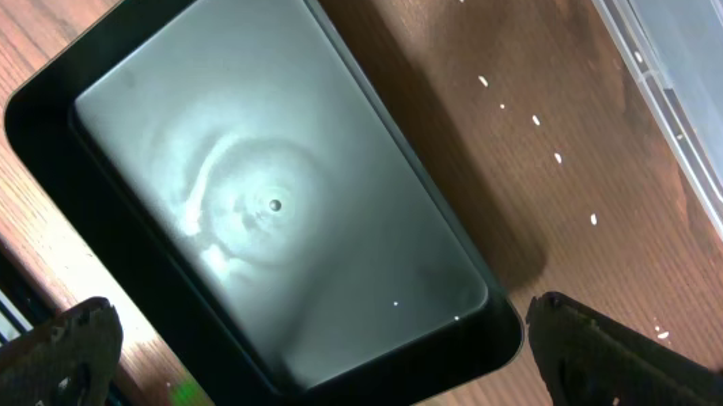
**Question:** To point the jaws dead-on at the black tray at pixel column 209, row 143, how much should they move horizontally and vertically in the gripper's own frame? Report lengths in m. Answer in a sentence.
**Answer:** It's 0.067 m left and 0.036 m down in the gripper's frame.

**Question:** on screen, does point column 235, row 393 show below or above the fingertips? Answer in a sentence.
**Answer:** Point column 235, row 393 appears below the fingertips in the camera image.

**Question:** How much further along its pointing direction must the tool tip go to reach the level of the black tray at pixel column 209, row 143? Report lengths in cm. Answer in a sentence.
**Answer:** The along-axis distance from the fingertips to the black tray at pixel column 209, row 143 works out to 17.7 cm.

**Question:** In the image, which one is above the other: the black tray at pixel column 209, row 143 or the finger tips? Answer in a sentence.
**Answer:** The black tray at pixel column 209, row 143 appears above the finger tips in the image.

